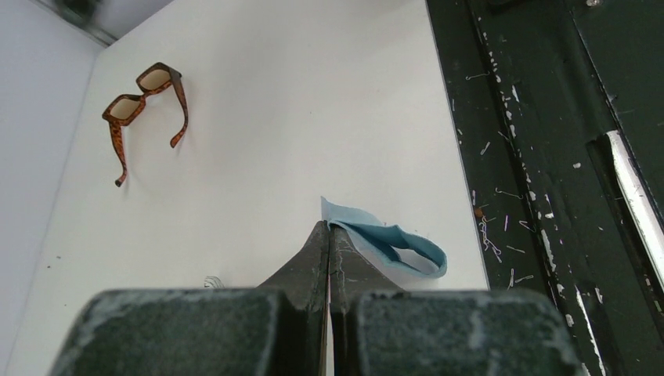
<question>How far does the point at (x=34, y=238) lie from the point of view of this shot (cm)? Round it.</question>
<answer>57 centimeters</answer>
<question>Can you see whether the point at (x=52, y=170) or the point at (x=278, y=171) is farther from the camera?</question>
<answer>the point at (x=52, y=170)</answer>
<question>Can you see whether the point at (x=79, y=94) or the point at (x=412, y=189) is farther from the camera?</question>
<answer>the point at (x=79, y=94)</answer>
<question>Next, the distance between the point at (x=23, y=77) and the point at (x=34, y=238). Use cm. Round it.</question>
<answer>30 centimeters</answer>
<question>The point at (x=23, y=77) or the point at (x=128, y=182): which one is nearer the camera?</question>
<answer>the point at (x=128, y=182)</answer>
<question>Measure the point at (x=79, y=94) to the point at (x=278, y=171), straight line. Use cm. Round it.</question>
<answer>60 centimeters</answer>
